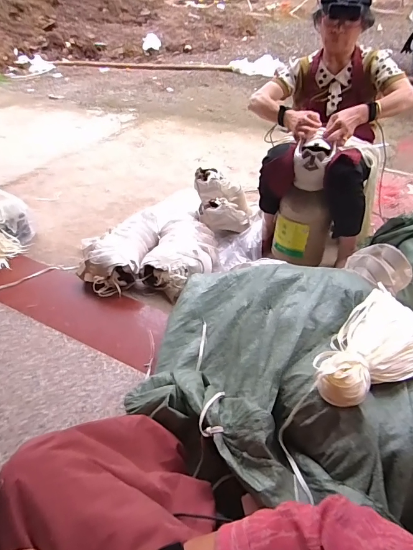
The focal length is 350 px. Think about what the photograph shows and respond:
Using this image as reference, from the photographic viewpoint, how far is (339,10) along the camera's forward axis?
3.581 feet

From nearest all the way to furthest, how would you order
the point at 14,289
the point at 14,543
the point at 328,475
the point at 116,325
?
the point at 14,543 → the point at 328,475 → the point at 116,325 → the point at 14,289

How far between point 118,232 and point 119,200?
20.57 inches

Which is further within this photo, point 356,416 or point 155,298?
point 155,298

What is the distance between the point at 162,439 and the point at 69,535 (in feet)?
1.141

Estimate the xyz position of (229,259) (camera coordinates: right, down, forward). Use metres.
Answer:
(0.093, -0.061, 1.372)

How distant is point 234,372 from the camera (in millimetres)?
798

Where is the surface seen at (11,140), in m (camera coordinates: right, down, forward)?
(-1.342, -0.927, 2.375)

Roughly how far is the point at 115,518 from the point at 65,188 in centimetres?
182.1

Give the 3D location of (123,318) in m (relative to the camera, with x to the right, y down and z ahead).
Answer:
(-0.272, 0.144, 1.131)

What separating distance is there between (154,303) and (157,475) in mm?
656

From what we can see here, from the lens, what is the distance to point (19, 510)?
366 mm

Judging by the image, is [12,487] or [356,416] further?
[356,416]

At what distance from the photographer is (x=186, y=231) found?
4.266ft

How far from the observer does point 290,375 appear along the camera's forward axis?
2.304 feet

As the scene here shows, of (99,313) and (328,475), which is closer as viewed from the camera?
(328,475)

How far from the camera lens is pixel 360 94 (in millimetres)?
1274

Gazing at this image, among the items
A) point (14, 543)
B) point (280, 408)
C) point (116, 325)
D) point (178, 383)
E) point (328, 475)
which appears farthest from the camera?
point (116, 325)

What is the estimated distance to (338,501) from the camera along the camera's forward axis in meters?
0.312

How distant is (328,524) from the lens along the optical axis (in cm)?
29.1

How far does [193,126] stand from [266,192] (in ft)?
5.521

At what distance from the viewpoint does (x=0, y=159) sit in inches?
83.43

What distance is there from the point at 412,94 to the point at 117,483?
1.351 metres
